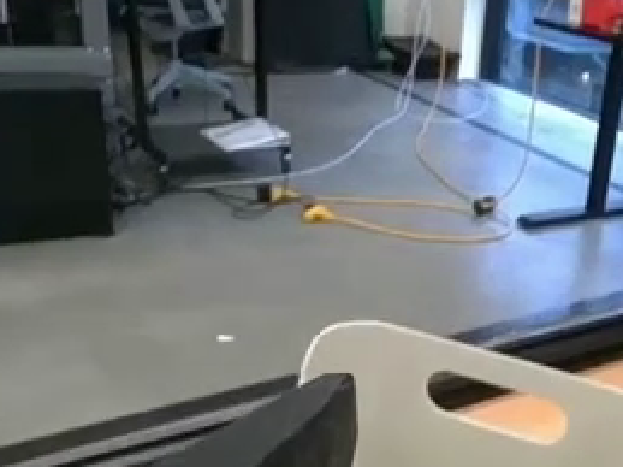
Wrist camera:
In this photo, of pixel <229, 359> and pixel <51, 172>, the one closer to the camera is pixel <229, 359>.
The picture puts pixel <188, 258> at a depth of 2.7 m.
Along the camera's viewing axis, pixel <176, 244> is 2.8 m out.
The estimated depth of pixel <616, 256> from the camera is 2.7 m.
